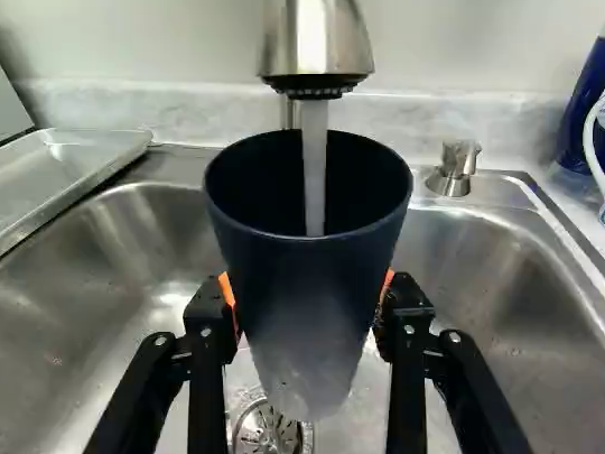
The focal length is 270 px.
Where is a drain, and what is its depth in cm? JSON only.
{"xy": [263, 438], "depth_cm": 32.6}
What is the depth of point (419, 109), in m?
0.38
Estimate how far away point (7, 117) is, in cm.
41.9
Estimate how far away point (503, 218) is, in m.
0.30
